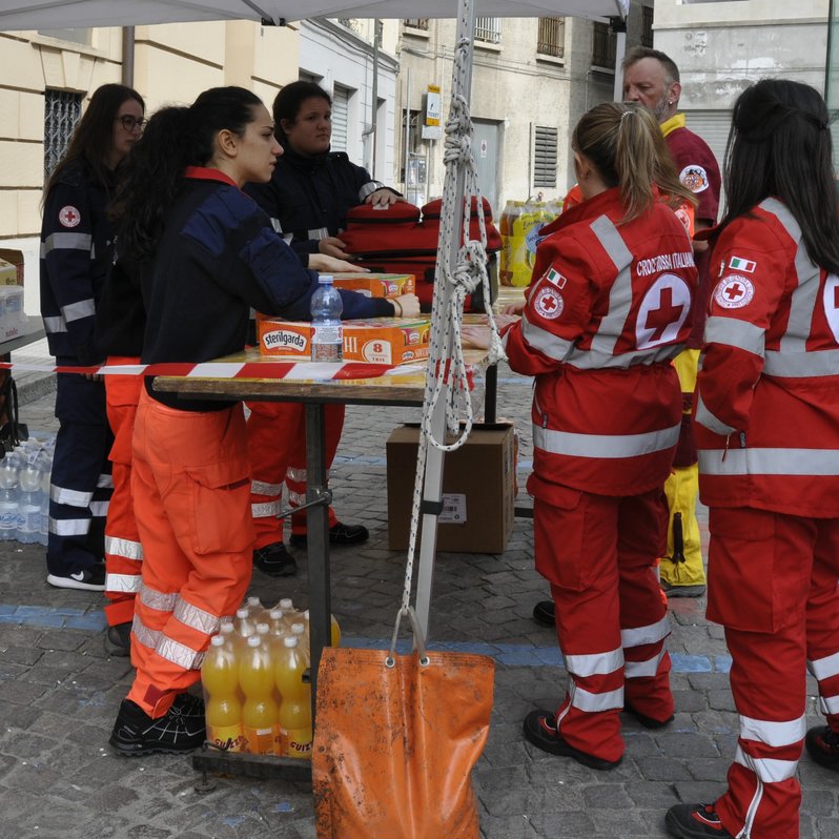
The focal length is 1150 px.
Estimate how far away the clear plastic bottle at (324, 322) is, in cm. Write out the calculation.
Opposite edges: (328, 272), (326, 362)
Actual span ~ 25.6 cm
Span in the image = sqrt((328 - 326)**2 + (362 - 272)**2) = 90 px
Distance = focal length * actual span / span in the image = 1150 * 25.6 / 90 = 327.1 cm
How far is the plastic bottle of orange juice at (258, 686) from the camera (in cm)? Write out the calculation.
Opposite edges: (253, 633), (263, 754)
Actual span ~ 33.9 cm
Span in the image = sqrt((263 - 253)**2 + (754 - 633)**2) = 121 px
Distance = focal length * actual span / span in the image = 1150 * 33.9 / 121 = 322.2 cm
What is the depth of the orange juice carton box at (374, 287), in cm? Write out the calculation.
Opposite edges: (334, 284), (415, 286)
Actual span ~ 25.9 cm
Span in the image = sqrt((415 - 334)**2 + (286 - 284)**2) = 81 px
Distance = focal length * actual span / span in the image = 1150 * 25.9 / 81 = 367.7 cm
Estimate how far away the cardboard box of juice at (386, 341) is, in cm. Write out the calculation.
Opposite edges: (343, 343), (429, 339)
Actual span ~ 24.0 cm
Span in the image = sqrt((429 - 343)**2 + (343 - 339)**2) = 86 px
Distance = focal length * actual span / span in the image = 1150 * 24.0 / 86 = 320.9 cm
